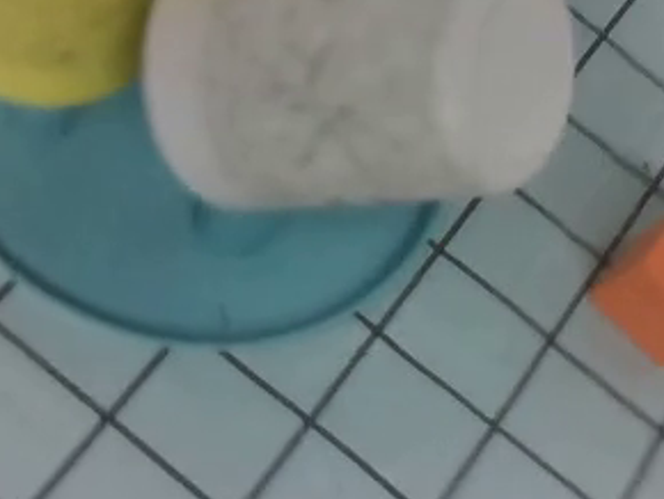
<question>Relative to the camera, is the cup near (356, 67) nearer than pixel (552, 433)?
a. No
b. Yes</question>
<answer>b</answer>
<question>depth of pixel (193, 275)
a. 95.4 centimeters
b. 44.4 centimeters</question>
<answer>b</answer>
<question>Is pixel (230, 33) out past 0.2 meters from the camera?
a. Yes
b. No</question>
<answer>a</answer>
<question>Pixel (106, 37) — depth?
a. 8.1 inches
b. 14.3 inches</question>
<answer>b</answer>
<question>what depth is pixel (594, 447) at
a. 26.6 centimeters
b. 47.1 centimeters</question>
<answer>b</answer>
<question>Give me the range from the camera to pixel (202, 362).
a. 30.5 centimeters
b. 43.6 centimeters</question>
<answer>b</answer>
